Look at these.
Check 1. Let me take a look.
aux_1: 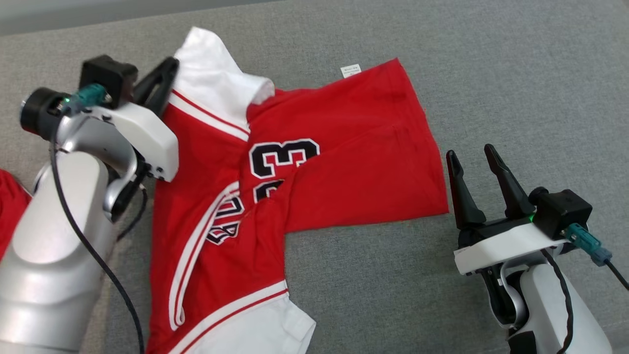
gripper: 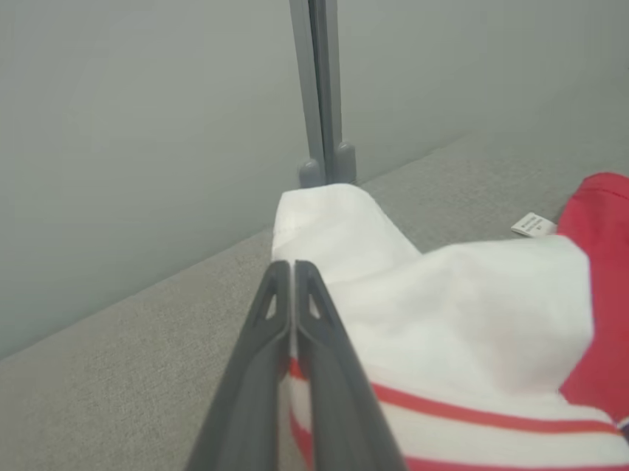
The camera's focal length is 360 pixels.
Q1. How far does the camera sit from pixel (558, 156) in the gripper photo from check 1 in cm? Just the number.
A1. 35.8

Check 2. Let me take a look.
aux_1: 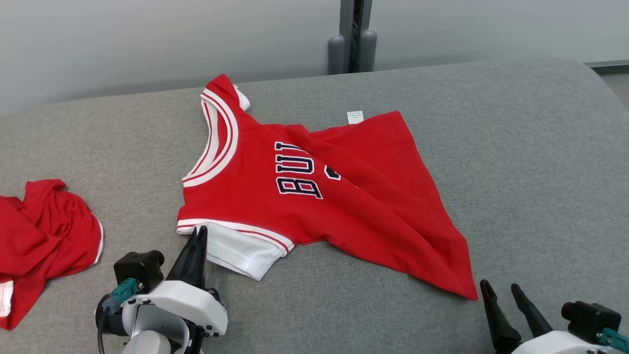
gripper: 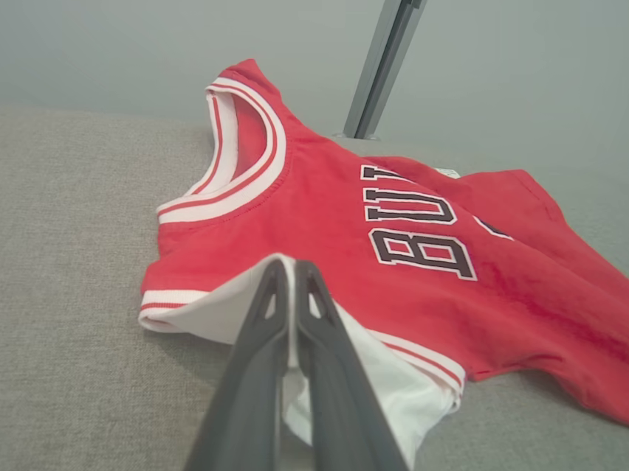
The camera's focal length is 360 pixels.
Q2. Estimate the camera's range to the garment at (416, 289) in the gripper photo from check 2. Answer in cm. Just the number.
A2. 21.1

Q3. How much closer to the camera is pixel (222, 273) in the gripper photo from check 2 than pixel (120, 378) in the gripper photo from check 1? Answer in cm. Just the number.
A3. 2.9

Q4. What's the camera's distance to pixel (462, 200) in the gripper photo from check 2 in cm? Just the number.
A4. 27.8

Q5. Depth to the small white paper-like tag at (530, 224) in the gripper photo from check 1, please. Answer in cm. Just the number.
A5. 28.3

